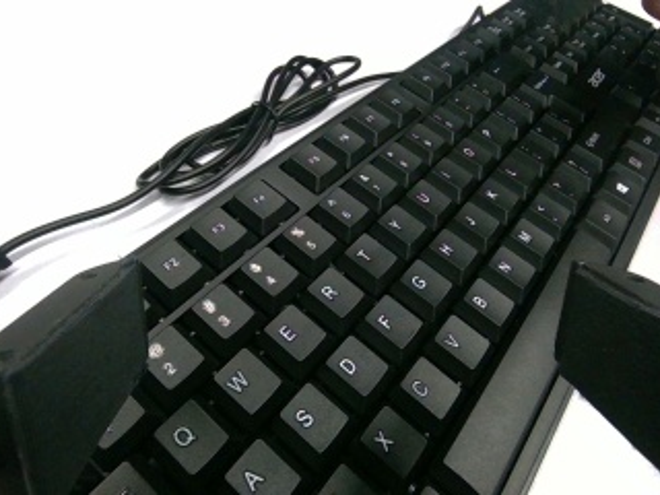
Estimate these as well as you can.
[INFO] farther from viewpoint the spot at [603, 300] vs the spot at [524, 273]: the spot at [524, 273]
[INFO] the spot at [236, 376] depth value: 117 mm
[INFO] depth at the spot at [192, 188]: 171 mm
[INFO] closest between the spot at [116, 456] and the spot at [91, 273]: the spot at [91, 273]
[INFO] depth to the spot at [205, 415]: 110 mm
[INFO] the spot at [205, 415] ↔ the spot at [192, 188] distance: 92 mm
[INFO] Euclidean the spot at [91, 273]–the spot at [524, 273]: 136 mm
